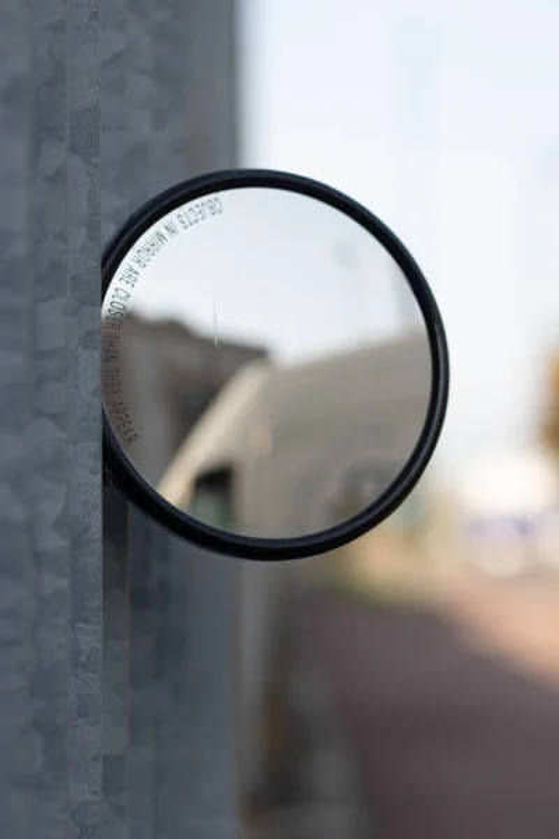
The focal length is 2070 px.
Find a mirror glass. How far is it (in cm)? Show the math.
Pixel: (264, 362)
Opposite edges: (194, 200), (334, 522)
Size in the image = sqrt((334 - 194)**2 + (522 - 200)**2) = 351 px
Real size ~ 7.7 cm
Distance from the camera = focal length * real size / size in the image = 2070 * 7.7 / 351 = 45.4 cm
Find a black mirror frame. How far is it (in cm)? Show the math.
Pixel: (421, 449)
Opposite edges: (264, 169), (289, 558)
Size in the image = sqrt((289 - 264)**2 + (558 - 169)**2) = 390 px
Real size ~ 7.5 cm
Distance from the camera = focal length * real size / size in the image = 2070 * 7.5 / 390 = 39.8 cm
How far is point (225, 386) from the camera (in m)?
0.471
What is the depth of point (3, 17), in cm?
36.5
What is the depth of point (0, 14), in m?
0.365
